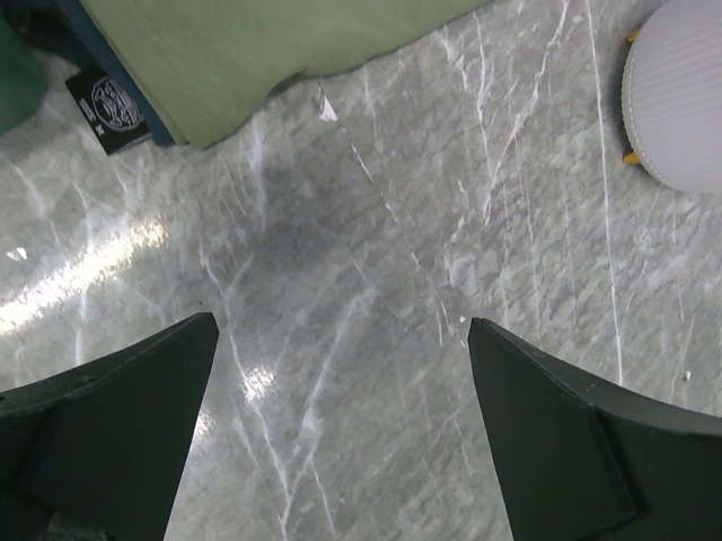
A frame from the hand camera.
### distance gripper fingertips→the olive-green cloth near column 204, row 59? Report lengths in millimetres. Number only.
159

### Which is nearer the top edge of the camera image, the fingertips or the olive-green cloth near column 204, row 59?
the olive-green cloth near column 204, row 59

